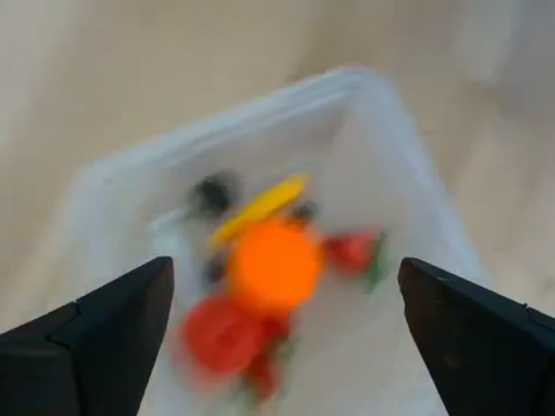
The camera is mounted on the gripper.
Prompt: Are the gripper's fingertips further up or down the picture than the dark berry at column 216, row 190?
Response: Down.

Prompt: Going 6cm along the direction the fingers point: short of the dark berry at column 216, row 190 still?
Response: Yes.

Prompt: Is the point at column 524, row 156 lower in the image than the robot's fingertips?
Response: No.

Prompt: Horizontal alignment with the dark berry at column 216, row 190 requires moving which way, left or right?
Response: Left.

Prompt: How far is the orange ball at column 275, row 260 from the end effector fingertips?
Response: 8.5cm.

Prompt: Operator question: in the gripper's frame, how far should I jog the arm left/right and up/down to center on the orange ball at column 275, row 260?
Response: Right by 0.1cm, down by 3.5cm.

